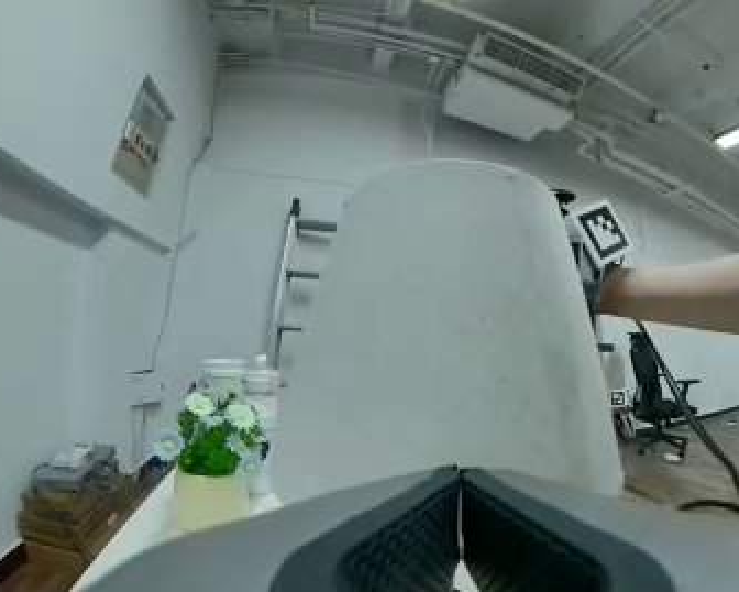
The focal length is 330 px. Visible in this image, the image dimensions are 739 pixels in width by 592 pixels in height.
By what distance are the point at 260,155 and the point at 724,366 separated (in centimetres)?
588.0

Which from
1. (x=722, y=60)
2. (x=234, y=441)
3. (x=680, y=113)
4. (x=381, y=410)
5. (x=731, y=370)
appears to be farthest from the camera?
(x=731, y=370)

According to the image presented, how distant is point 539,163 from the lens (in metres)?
2.727

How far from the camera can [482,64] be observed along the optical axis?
1958 mm

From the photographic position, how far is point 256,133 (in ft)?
8.127

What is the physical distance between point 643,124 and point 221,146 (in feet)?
12.624

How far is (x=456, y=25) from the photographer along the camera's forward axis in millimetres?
2118

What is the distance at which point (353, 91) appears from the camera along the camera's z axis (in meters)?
2.585

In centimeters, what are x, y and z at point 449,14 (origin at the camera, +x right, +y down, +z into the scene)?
(48.1, -213.8, 203.6)

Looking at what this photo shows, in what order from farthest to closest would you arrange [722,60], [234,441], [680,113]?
[680,113], [722,60], [234,441]

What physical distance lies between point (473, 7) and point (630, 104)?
1782mm

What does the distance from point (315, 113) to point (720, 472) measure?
170.57 inches

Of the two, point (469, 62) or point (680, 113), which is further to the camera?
point (680, 113)

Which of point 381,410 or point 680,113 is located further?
point 680,113

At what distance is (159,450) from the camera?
1.173 feet

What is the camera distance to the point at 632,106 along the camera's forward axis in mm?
2307

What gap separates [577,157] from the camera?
2.808 metres

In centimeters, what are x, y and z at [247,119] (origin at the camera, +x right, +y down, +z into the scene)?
(-99.6, -135.2, 247.6)

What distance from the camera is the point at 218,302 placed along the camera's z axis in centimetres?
234.5

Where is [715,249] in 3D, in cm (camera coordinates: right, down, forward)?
(464.8, -69.7, 297.2)

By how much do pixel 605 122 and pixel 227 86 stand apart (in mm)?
3170

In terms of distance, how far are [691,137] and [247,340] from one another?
4.733 meters

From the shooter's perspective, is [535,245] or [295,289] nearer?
[535,245]
